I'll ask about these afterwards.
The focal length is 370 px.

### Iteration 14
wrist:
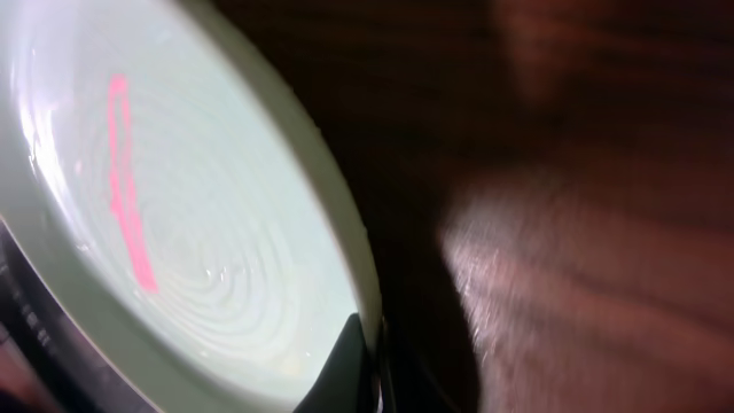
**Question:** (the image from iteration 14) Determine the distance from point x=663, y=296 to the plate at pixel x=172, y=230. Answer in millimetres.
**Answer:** 160 millimeters


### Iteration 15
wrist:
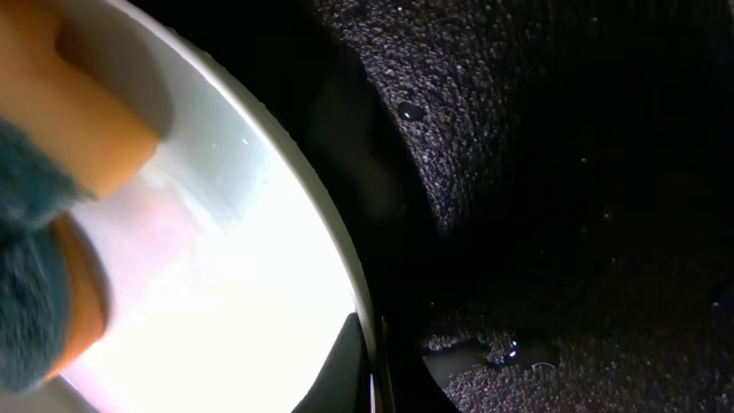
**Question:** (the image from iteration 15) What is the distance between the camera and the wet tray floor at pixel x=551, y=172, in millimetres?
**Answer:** 75 millimeters

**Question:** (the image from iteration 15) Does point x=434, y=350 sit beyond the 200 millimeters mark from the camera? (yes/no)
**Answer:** No

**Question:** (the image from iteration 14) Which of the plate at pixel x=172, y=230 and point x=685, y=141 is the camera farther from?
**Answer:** The plate at pixel x=172, y=230

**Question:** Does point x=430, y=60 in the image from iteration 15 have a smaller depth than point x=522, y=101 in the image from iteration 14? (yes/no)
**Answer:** Yes

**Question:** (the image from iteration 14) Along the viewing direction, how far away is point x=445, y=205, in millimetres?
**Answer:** 117 millimeters

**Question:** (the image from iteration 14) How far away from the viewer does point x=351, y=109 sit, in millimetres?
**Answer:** 117 millimeters

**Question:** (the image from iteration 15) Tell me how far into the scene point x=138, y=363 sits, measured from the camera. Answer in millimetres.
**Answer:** 140 millimeters

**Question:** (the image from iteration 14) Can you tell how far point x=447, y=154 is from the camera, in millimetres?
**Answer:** 110 millimeters

